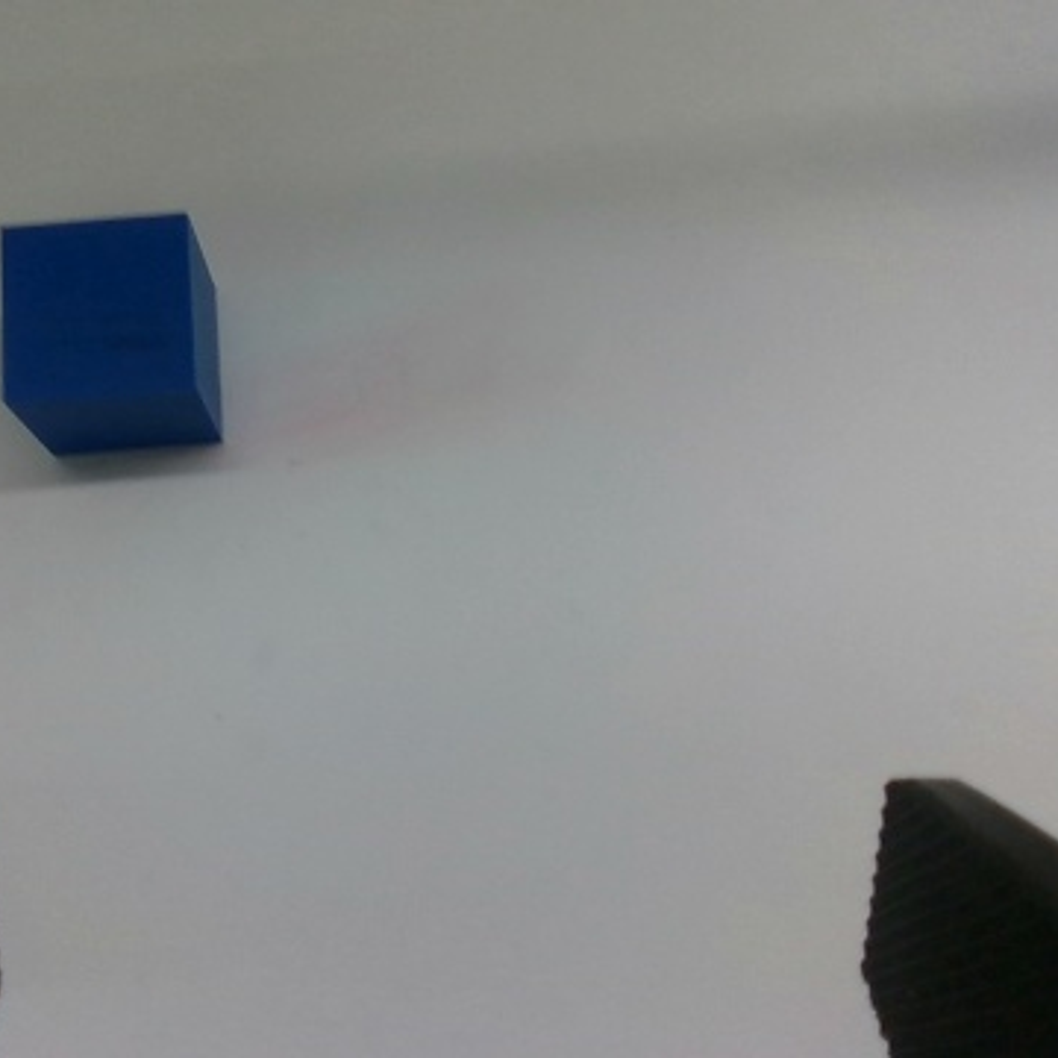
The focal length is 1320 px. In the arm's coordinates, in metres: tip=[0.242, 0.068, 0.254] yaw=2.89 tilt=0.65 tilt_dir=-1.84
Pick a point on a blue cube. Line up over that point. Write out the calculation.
Blue cube: pixel (107, 289)
Going straight down, the gripper lands at: (394, 931)
Gap right in the picture ≈ -0.077 m
Gap up in the picture ≈ 0.162 m
Picture right, in the arm's axes = (cos(yaw), sin(yaw)) = (cos(2.89), sin(2.89)) = (-0.969, 0.249)
Picture up, in the arm's axes = (-sin(yaw), cos(yaw)) = (-0.249, -0.969)
Move = gap right × picture right + gap up × picture up = -0.077 × (-0.969, 0.249) + 0.162 × (-0.249, -0.969) = (0.034, -0.176) m
New position = tip + move = (0.242, 0.068) + (0.034, -0.176) = (0.276, -0.108) m
Length of the move = √(0.034² + (-0.176)²) = 0.179 m
Already lined up (within 0.02 m)? 0.179 ≥ 0.02, so no
